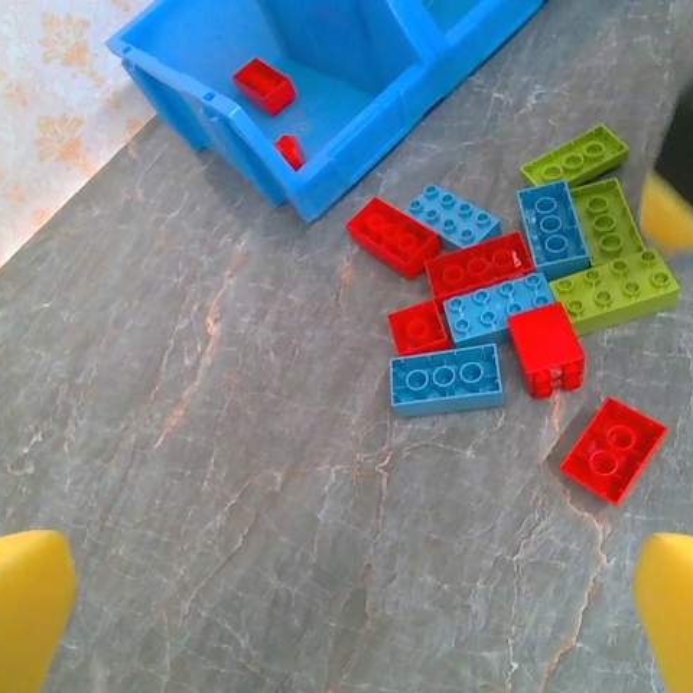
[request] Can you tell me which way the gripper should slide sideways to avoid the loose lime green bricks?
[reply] left
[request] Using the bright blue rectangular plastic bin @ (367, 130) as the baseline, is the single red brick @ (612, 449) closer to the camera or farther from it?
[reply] closer
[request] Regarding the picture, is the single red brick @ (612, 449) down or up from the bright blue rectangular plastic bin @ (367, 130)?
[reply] down
